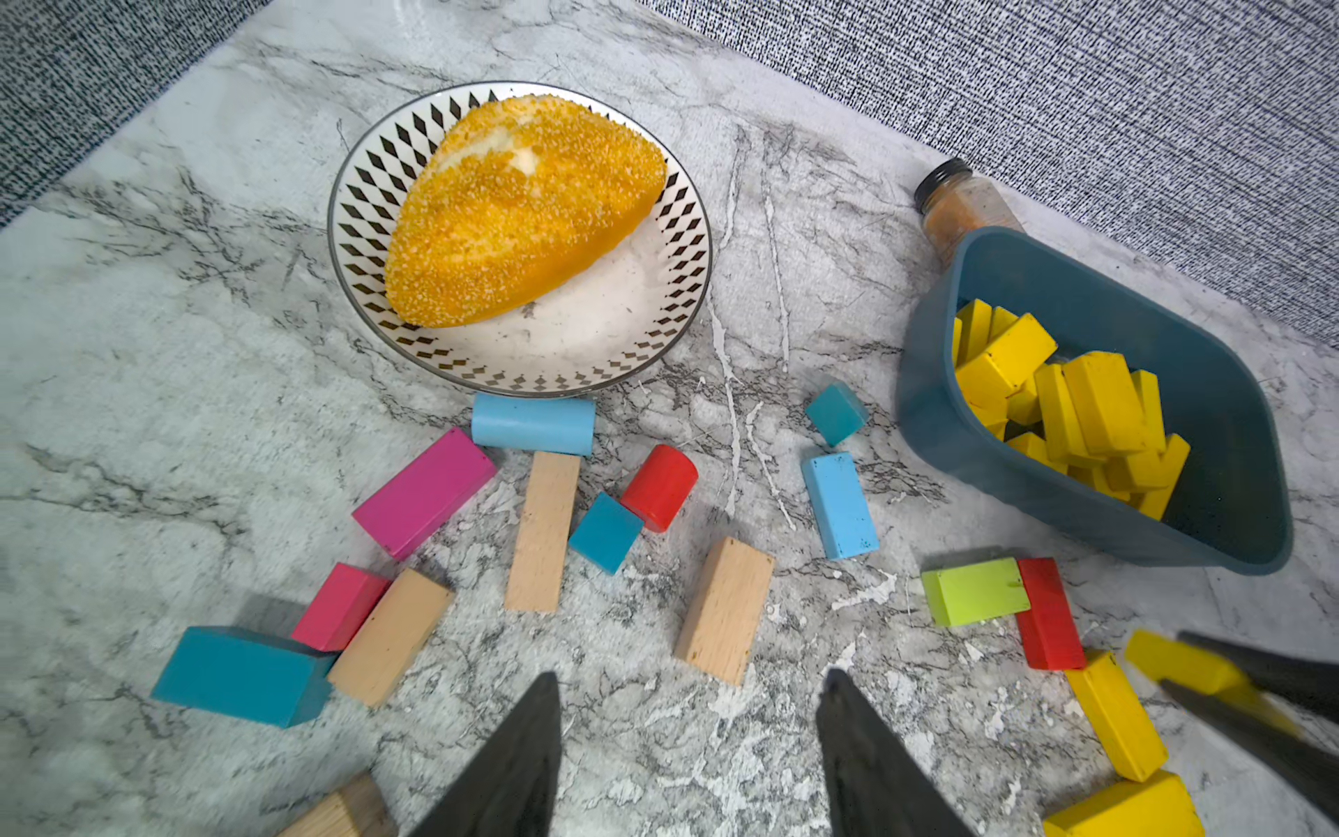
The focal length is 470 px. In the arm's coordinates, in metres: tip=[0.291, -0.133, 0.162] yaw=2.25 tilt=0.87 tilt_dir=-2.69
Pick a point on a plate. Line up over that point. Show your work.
Plate: at (673, 312)
Where the gripper would land: (607, 649)
Offset right in the picture ≈ 0.027 m
Offset up in the picture ≈ 0.171 m
Picture right, in the arm's axes = (cos(yaw), sin(yaw)) = (cos(2.25), sin(2.25)) = (-0.628, 0.778)
Picture up, in the arm's axes = (-sin(yaw), cos(yaw)) = (-0.778, -0.628)
Move = offset right · picture right + offset up · picture up = 0.027 · (-0.628, 0.778) + 0.171 · (-0.778, -0.628) = (-0.150, -0.086) m
New position = tip + move = (0.291, -0.133) + (-0.150, -0.086) = (0.141, -0.219) m
Length of the move = √((-0.150)² + (-0.086)²) = 0.173 m
Lined up already (within 0.02 m)? 0.173 ≥ 0.02, so no
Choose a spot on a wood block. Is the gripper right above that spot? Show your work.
Wood block: at (724, 609)
Where the gripper would land: (607, 649)
Offset right in the picture ≈ 0.052 m
Offset up in the picture ≈ 0.017 m
Picture right, in the arm's axes = (cos(yaw), sin(yaw)) = (cos(2.25), sin(2.25)) = (-0.628, 0.778)
Picture up, in the arm's axes = (-sin(yaw), cos(yaw)) = (-0.778, -0.628)
Move = offset right · picture right + offset up · picture up = 0.052 · (-0.628, 0.778) + 0.017 · (-0.778, -0.628) = (-0.046, 0.030) m
New position = tip + move = (0.291, -0.133) + (-0.046, 0.030) = (0.245, -0.103) m
Length of the move = √((-0.046)² + 0.030²) = 0.055 m
Lined up (within 0.02 m)? 0.055 ≥ 0.02, so no
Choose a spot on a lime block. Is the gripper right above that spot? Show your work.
Lime block: at (974, 589)
Where the gripper would land: (607, 649)
Offset right in the picture ≈ 0.210 m
Offset up in the picture ≈ 0.027 m
Picture right, in the arm's axes = (cos(yaw), sin(yaw)) = (cos(2.25), sin(2.25)) = (-0.628, 0.778)
Picture up, in the arm's axes = (-sin(yaw), cos(yaw)) = (-0.778, -0.628)
Move = offset right · picture right + offset up · picture up = 0.210 · (-0.628, 0.778) + 0.027 · (-0.778, -0.628) = (-0.153, 0.146) m
New position = tip + move = (0.291, -0.133) + (-0.153, 0.146) = (0.138, 0.013) m
Length of the move = √((-0.153)² + 0.146²) = 0.211 m
Lined up (within 0.02 m)? 0.211 ≥ 0.02, so no
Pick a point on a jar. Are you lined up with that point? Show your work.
Jar: at (964, 208)
Where the gripper would land: (607, 649)
Offset right in the picture ≈ 0.245 m
Offset up in the picture ≈ 0.279 m
Picture right, in the arm's axes = (cos(yaw), sin(yaw)) = (cos(2.25), sin(2.25)) = (-0.628, 0.778)
Picture up, in the arm's axes = (-sin(yaw), cos(yaw)) = (-0.778, -0.628)
Move = offset right · picture right + offset up · picture up = 0.245 · (-0.628, 0.778) + 0.279 · (-0.778, -0.628) = (-0.371, 0.015) m
New position = tip + move = (0.291, -0.133) + (-0.371, 0.015) = (-0.080, -0.118) m
Length of the move = √((-0.371)² + 0.015²) = 0.371 m
Lined up (within 0.02 m)? 0.371 ≥ 0.02, so no
